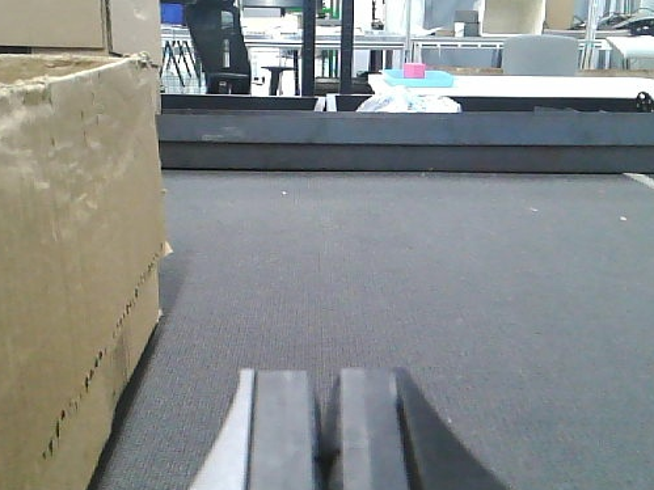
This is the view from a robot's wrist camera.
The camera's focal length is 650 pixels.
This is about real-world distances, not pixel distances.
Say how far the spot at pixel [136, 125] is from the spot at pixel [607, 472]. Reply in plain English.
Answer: About 33.6 cm apart.
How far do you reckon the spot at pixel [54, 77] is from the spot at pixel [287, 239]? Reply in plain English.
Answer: Estimated: 40.5 cm.
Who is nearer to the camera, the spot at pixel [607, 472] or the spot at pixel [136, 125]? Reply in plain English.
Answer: The spot at pixel [607, 472] sits closer.
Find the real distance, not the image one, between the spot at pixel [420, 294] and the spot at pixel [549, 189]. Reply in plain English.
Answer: Straight line: 38.3 cm.
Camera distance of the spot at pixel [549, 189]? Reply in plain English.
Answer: Roughly 84.5 cm from the viewpoint.
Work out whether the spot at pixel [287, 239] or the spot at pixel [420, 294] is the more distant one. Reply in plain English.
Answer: The farther one is the spot at pixel [287, 239].
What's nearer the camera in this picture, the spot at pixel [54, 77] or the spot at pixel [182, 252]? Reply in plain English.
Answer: The spot at pixel [54, 77] is the nearer one.
